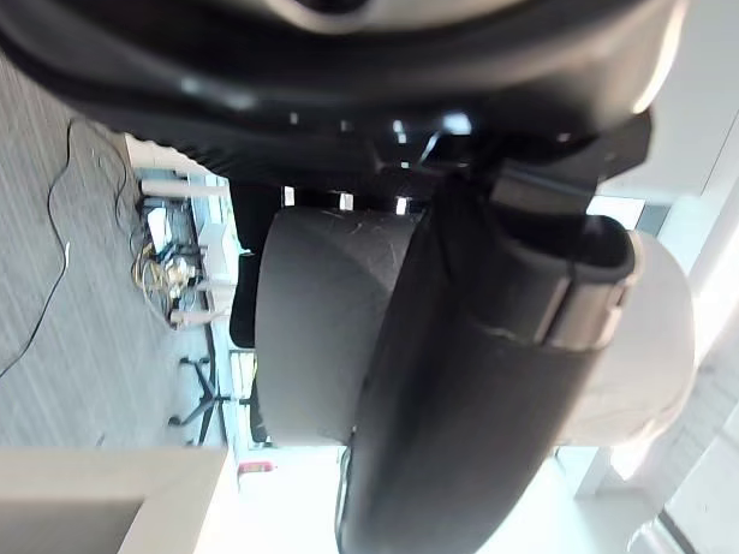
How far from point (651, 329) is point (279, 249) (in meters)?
0.107

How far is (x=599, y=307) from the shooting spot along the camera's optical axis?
60 millimetres

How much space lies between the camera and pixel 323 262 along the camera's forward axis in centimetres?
9.9

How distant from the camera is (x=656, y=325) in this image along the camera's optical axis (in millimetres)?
98

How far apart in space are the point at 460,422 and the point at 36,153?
1.574m

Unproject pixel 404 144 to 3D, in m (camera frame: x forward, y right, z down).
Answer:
(0.070, 0.007, -0.025)

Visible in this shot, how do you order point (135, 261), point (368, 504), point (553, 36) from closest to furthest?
1. point (553, 36)
2. point (368, 504)
3. point (135, 261)

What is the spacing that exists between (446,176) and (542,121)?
0.020 metres

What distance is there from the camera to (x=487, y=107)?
60 mm

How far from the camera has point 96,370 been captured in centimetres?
147.0

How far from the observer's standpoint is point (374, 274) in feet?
0.315

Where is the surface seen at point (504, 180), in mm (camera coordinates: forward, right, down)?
(60, 23, -16)

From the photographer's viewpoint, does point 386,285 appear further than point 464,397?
Yes

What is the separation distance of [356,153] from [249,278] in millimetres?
67

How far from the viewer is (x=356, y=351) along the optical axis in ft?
0.311

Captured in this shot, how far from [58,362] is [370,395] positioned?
62.81 inches

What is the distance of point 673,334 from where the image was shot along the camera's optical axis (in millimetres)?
98

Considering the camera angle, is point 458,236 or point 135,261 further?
point 135,261

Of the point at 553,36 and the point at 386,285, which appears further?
the point at 386,285

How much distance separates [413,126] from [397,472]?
0.066 m

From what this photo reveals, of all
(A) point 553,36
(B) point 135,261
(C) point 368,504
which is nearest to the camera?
(A) point 553,36

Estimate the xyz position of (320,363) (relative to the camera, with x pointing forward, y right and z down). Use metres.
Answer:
(0.096, -0.013, 0.023)

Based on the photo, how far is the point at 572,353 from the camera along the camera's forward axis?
2.39 inches
